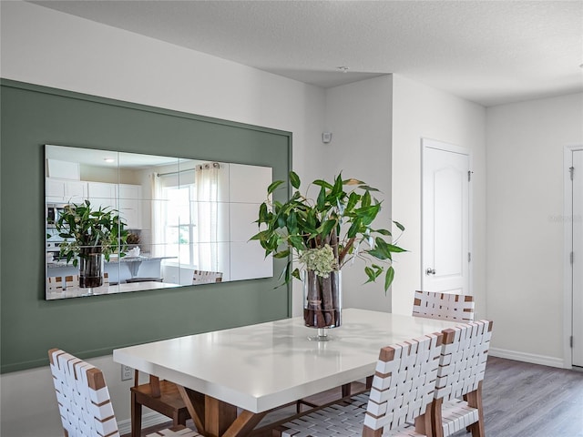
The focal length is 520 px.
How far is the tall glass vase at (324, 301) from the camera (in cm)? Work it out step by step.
Opposite edges: (313, 271), (315, 340)
Real span ≈ 32.0 cm
Apparent span = √((315 - 313)² + (340 - 271)²) = 69 px
Depth = focal length · real span / apparent span = 520 · 32.0 / 69 = 241.2 cm
